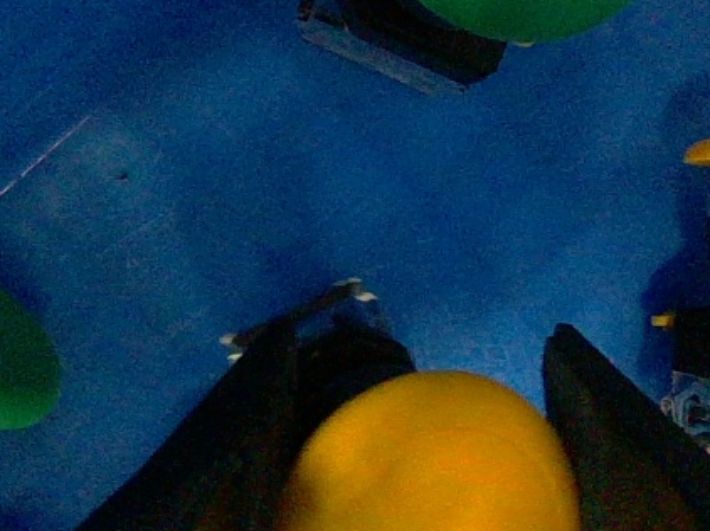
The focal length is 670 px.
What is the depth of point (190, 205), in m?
0.14
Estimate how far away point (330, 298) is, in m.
0.14
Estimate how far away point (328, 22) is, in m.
0.13
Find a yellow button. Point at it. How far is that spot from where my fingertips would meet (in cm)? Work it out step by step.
Where the fingertips would meet: pixel (418, 334), depth ~ 10.2 cm
Yellow button: pixel (434, 483), depth ~ 7.3 cm
Ahead = object depth - fingertip depth = 7.3 - 10.2 = -2.9 cm
Right of the fingertips ~ -0.1 cm
Down from the fingertips ~ 1.0 cm
Straight-line distance = sqrt(ahead**2 + right**2 + down**2) = sqrt((-2.9)**2 + (-0.1)**2 + 1.0**2) = 3.1 cm
